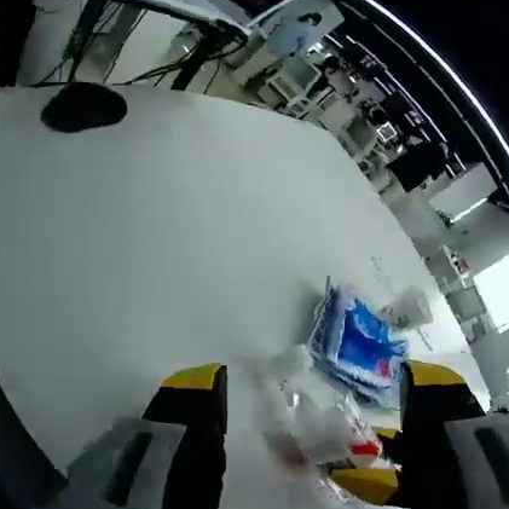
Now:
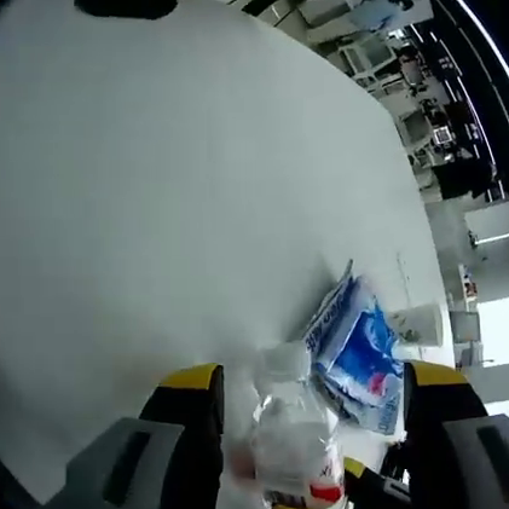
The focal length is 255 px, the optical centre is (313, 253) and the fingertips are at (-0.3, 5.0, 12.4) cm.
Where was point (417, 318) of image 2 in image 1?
[402, 304]
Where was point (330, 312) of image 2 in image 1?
[323, 320]
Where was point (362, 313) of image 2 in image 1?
[346, 311]
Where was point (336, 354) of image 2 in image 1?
[337, 350]
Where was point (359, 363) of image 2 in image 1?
[363, 354]
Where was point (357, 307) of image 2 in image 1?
[342, 309]
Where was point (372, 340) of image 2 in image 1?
[364, 330]
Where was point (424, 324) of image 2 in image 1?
[410, 308]
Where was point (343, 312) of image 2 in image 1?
[333, 315]
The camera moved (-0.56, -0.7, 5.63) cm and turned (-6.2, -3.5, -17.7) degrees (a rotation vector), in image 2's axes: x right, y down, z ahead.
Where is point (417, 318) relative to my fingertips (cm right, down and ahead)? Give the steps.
Same point in image 1: (402, 304)
Lens distortion: too large to triangulate
Depth by eye ≈ 31.6 cm
Right of the camera ≈ 14.0 cm
Down from the camera ≈ 8.8 cm
From the fingertips = (right, down, depth) - fingertips = (14.0, 8.8, 31.6) - (-0.3, 5.0, 12.4) = (14.3, 3.8, 19.2) cm
Between the fingers? no
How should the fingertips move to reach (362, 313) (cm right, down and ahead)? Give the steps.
Same point in image 1: (346, 311)
Lens distortion: small
With the camera's turn undone = (346, 311) rotated by (6.2, 3.5, 17.7) degrees = (346, 293)
Disparity in y = 293 - 313 = -20 px
Pixels from centre = 293 - 253 = 40 px
Depth = (focal length × move down - pixels from centre × move ahead) / disparity = (255 × (-0.7) - 40 × 5.63) / (-20) = (-178.5 - 225.2) / (-20) = -403.7 / (-20) = 20.2 cm
Right of the camera ≈ 3.9 cm
Down from the camera ≈ 4.9 cm
From the fingertips = (right, down, depth) - fingertips = (3.9, 4.9, 20.2) - (-0.3, 5.0, 12.4) = (4.2, -0.1, 7.8) cm
Between the fingers? no
